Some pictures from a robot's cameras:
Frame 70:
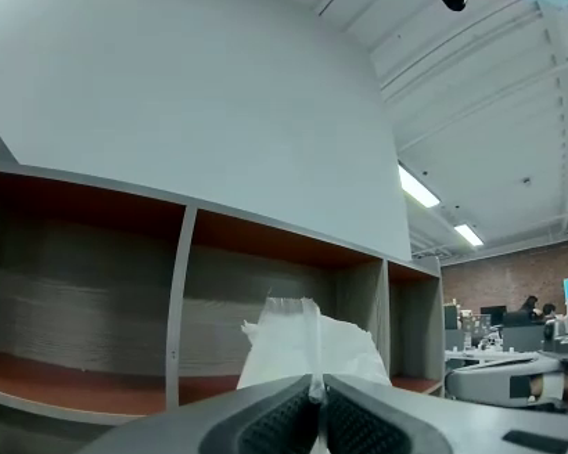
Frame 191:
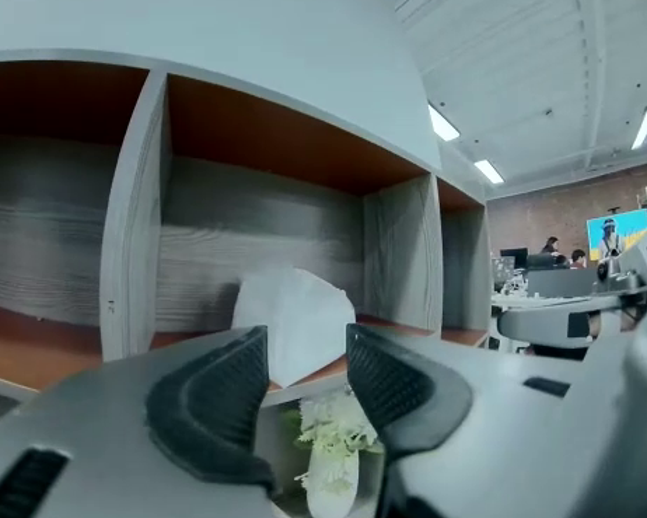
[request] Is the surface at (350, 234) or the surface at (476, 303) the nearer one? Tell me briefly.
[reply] I'd say the surface at (350, 234).
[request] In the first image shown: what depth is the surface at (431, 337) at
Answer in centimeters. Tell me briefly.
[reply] It's roughly 37.0 cm from the lens.
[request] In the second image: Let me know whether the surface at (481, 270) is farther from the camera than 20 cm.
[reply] yes
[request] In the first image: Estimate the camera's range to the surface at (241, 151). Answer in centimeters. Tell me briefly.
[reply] About 39.8 cm from the camera.
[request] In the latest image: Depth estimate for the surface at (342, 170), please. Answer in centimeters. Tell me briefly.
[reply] 23.9 cm or so.
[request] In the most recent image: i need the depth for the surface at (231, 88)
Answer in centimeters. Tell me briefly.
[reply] 10.1 cm from the camera.
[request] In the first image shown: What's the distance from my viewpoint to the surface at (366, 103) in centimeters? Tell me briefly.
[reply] Its depth is about 78.8 cm.
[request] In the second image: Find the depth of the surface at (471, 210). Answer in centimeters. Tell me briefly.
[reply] 40.1 cm.
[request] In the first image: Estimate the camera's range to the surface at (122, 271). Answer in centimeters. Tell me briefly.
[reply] Its depth is about 24.6 cm.
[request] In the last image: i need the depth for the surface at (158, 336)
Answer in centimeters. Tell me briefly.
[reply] Its depth is about 17.0 cm.
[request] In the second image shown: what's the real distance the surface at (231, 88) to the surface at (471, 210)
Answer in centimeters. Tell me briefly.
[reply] roughly 48.3 cm
